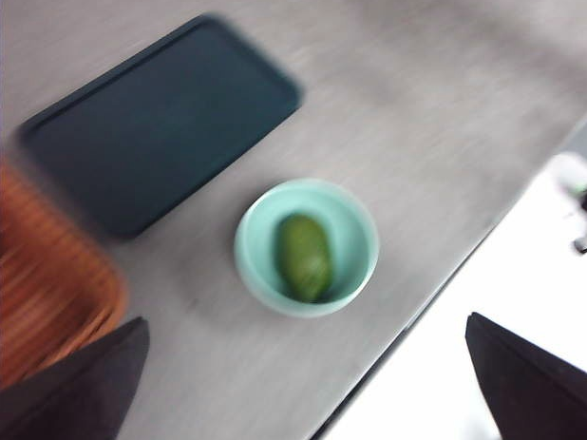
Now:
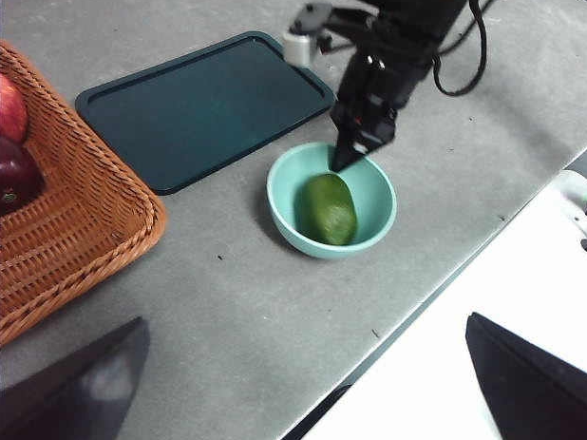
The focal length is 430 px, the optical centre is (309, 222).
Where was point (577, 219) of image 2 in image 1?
[571, 214]
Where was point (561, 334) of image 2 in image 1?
hidden
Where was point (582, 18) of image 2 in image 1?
out of view
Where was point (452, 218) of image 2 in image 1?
[435, 230]
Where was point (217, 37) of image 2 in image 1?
[166, 27]
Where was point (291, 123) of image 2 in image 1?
[256, 133]
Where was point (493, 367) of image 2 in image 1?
on the gripper
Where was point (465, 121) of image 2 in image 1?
[452, 103]
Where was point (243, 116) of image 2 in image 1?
[203, 131]
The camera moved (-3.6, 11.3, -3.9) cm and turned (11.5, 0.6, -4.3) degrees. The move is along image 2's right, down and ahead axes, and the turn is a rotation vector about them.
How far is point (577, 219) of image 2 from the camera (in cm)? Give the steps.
Match in image 1: (571, 214)
Lens distortion: small
With the camera's turn undone = (571, 214) rotated by (-11.5, -0.6, 4.3) degrees = (567, 321)
Disparity in y = 321 - 219 = 102 px
Pixels from centre = 321 - 222 = 99 px
Depth = (focal length · move down - pixels from centre · move ahead) / disparity = (430 · 11.3 - 99 · (-3.9)) / 102 = (4859 - (-386.1)) / 102 = 5245.1 / 102 = 51.4 cm
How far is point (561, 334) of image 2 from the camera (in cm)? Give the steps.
Match in image 1: hidden, so can't triangulate
Depth ≈ 42.6 cm
